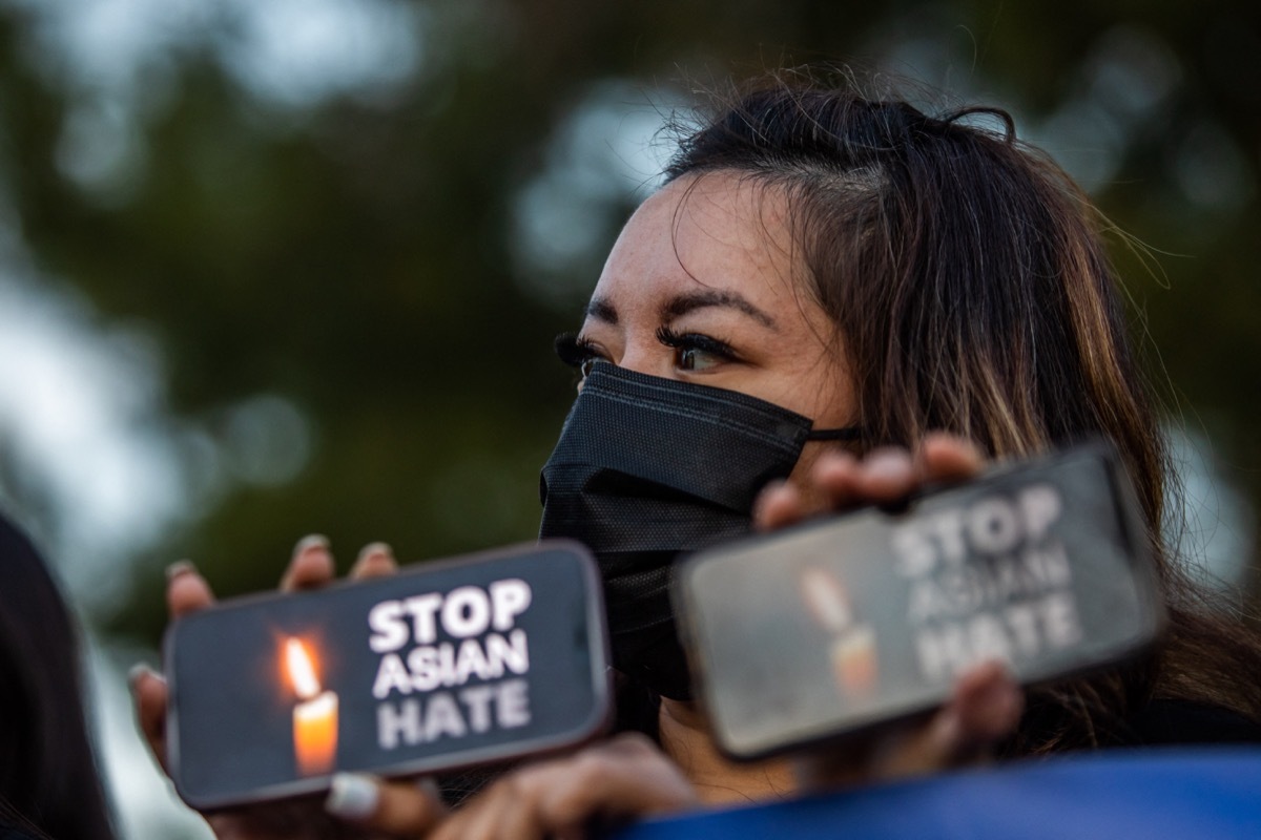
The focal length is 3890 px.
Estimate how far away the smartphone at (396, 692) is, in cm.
135.2
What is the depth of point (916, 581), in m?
1.29
